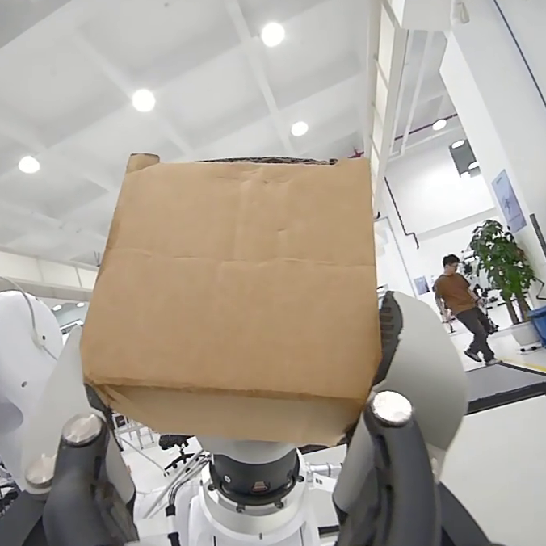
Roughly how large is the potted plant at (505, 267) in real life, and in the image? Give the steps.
True size: about 109.6 cm
Opposite edges: (478, 226), (527, 300)
Size in pixels = sqrt((527 - 478)^2 + (300 - 226)^2) = 89 px
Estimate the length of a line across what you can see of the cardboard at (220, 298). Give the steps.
True size: about 7.8 cm
Opposite edges: (92, 297), (376, 301)
Size in pixels = sqrt((376 - 92)^2 + (301 - 297)^2) = 284 px
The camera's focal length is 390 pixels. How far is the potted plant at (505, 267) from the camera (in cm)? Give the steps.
Depth = focal length * true size / size in pixels = 390 * 109.6 / 89 = 480.3 cm
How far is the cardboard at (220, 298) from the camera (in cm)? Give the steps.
Depth = focal length * true size / size in pixels = 390 * 7.8 / 284 = 10.7 cm
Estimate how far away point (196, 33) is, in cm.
430.0
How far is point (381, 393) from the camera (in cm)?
8.6
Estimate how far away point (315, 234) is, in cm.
11.8
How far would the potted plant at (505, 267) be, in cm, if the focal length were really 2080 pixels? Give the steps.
Depth = focal length * true size / size in pixels = 2080 * 109.6 / 89 = 2561.4 cm
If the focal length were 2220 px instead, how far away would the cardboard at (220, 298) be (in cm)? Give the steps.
Depth = focal length * true size / size in pixels = 2220 * 7.8 / 284 = 61.0 cm
